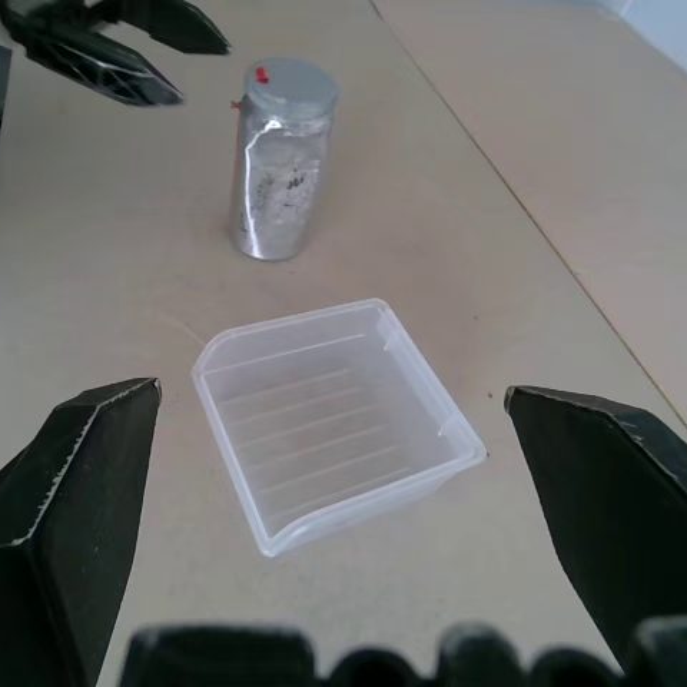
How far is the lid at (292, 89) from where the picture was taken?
11.5 inches

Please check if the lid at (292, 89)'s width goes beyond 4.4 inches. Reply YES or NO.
NO

